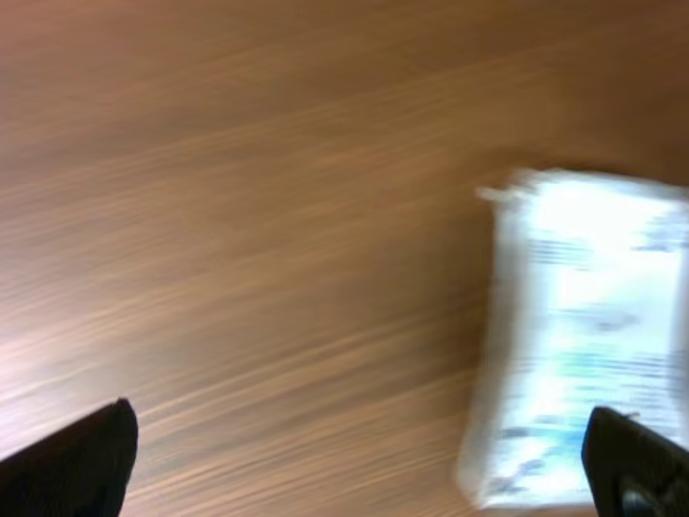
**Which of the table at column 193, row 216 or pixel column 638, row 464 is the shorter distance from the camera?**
pixel column 638, row 464

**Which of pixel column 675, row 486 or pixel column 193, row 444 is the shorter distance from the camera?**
pixel column 675, row 486

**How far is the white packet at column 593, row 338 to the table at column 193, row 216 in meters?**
0.16 m

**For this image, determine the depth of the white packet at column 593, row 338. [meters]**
0.17 m

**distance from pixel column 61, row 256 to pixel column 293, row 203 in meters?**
0.09 m

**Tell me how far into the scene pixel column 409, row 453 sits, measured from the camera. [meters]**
0.18 m

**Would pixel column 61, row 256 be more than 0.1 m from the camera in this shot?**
yes

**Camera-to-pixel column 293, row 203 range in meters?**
0.19 m

